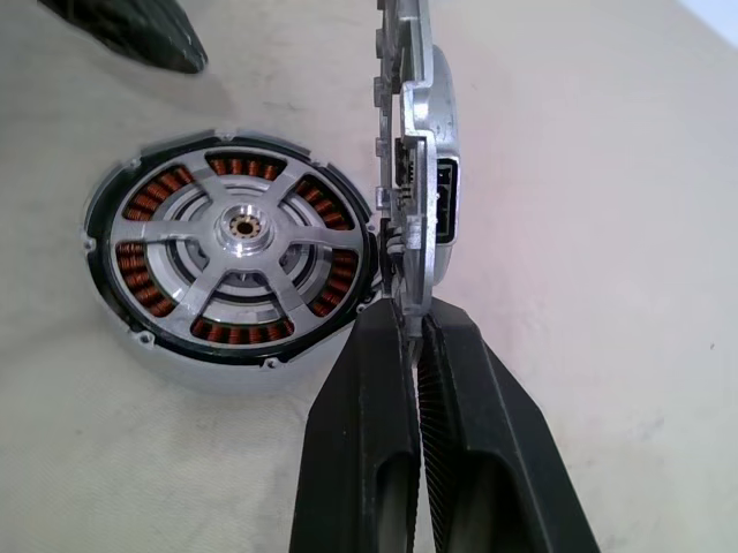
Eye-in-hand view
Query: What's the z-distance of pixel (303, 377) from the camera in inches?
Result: 6.3 inches
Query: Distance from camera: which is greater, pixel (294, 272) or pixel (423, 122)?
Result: pixel (294, 272)
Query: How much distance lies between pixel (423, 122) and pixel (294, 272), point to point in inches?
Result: 3.4 inches
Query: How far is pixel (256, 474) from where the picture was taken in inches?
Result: 5.5 inches
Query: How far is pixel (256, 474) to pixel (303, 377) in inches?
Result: 1.4 inches
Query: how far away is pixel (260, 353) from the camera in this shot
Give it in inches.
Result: 5.6 inches
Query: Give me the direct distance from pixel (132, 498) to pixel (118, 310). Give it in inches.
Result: 2.2 inches
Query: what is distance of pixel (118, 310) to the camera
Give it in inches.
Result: 5.5 inches
